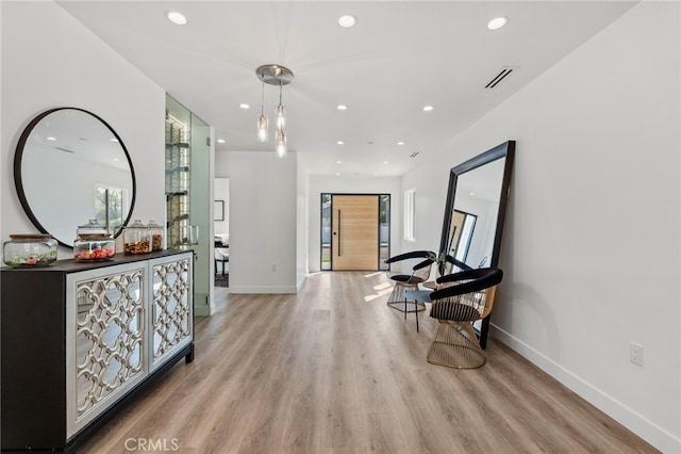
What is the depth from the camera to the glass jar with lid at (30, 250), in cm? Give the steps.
Opposite edges: (2, 251), (57, 249)
Actual size across the line of sight ≈ 28.2 cm
Size in the image = √((57 - 2)² + (251 - 249)²) = 55 px
Focal length ≈ 300 px
Depth = focal length × actual size / size in the image = 300 × 28.2 / 55 = 153.8 cm
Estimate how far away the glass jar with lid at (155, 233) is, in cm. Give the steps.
Opposite edges: (153, 220), (158, 250)
Actual size across the line of sight ≈ 25.9 cm
Size in the image = √((158 - 153)² + (250 - 220)²) = 30 px
Depth = focal length × actual size / size in the image = 300 × 25.9 / 30 = 259.0 cm
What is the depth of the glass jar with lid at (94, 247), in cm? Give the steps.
Opposite edges: (73, 250), (115, 245)
Actual size across the line of sight ≈ 25.3 cm
Size in the image = √((115 - 73)² + (250 - 245)²) = 42 px
Depth = focal length × actual size / size in the image = 300 × 25.3 / 42 = 180.7 cm
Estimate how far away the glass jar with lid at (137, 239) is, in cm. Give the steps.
Opposite edges: (137, 220), (137, 254)
Actual size across the line of sight ≈ 25.7 cm
Size in the image = 254 - 220 = 34 px
Depth = focal length × actual size / size in the image = 300 × 25.7 / 34 = 226.8 cm
